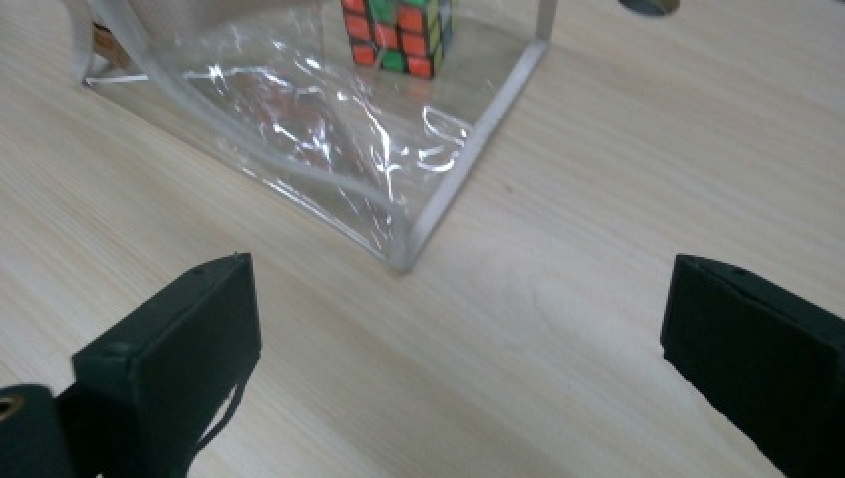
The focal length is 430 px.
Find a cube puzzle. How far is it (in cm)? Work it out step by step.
Location: (399, 30)
Edge pixels: (349, 38), (451, 38)
Span in the image = 451 − 349 = 102 px
Actual span ≈ 6.8 cm
Depth = focal length × actual span ÷ span in the image = 430 × 6.8 ÷ 102 = 28.7 cm
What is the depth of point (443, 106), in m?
0.275
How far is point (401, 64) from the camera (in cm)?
28.1
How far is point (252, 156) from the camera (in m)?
0.254
